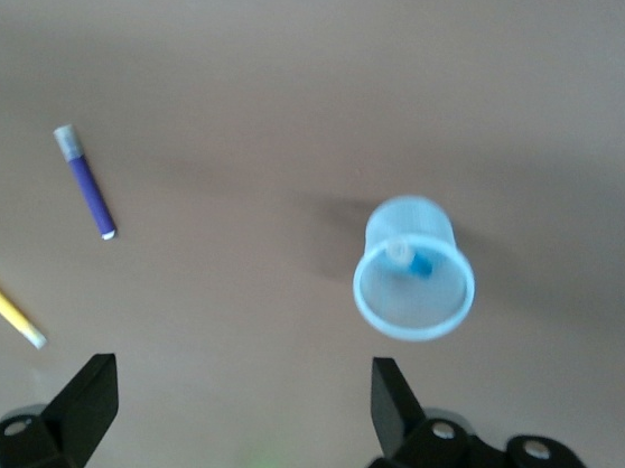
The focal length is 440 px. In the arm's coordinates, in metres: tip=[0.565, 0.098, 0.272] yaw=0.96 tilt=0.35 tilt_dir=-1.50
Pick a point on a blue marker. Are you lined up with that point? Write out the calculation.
Blue marker: pixel (66, 138)
Spot straight below the gripper: (341, 180)
Offset right in the image ≈ -0.298 m
Offset up in the image ≈ 0.033 m
Image right, in the arm's axes = (cos(yaw), sin(yaw)) = (cos(0.96), sin(0.96)) = (0.574, 0.819)
Image up, in the arm's axes = (-sin(yaw), cos(yaw)) = (-0.819, 0.574)
Move = offset right × image right + offset up × image up = -0.298 × (0.574, 0.819) + 0.033 × (-0.819, 0.574) = (-0.198, -0.225) m
Goal = tip + move = (0.565, 0.098) + (-0.198, -0.225) = (0.367, -0.127) m
Distance to move = √((-0.198)² + (-0.225)²) = 0.300 m
Lined up (within 0.02 m)? 0.300 ≥ 0.02, so no
